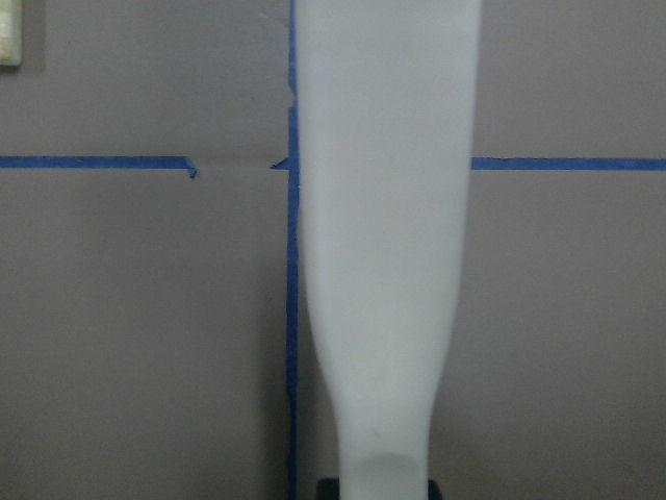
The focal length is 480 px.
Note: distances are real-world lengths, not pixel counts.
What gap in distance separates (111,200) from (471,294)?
0.313 meters

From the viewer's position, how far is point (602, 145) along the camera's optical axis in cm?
40.2

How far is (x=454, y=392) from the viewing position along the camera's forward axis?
42.0cm

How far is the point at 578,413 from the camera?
0.423 meters

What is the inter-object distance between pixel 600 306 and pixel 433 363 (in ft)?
1.022

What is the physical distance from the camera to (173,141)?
1.297 ft

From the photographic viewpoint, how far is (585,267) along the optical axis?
411mm

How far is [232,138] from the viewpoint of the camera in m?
0.396

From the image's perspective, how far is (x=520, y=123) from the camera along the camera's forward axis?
1.310 feet

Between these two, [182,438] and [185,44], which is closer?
[185,44]

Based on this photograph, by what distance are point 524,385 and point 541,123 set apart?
0.225 metres

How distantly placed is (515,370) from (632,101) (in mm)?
246

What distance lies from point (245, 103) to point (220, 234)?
11.0 cm

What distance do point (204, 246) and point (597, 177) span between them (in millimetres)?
336

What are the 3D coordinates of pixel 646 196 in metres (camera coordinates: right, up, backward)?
(0.265, 0.044, -0.407)

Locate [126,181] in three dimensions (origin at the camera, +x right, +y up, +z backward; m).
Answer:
(-0.172, 0.055, -0.398)

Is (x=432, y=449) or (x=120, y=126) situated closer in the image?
(x=120, y=126)

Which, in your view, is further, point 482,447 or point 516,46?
point 482,447

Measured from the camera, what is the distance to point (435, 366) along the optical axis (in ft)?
0.568

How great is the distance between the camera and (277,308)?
0.410m

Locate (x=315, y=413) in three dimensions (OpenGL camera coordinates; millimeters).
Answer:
(-16, -143, -419)
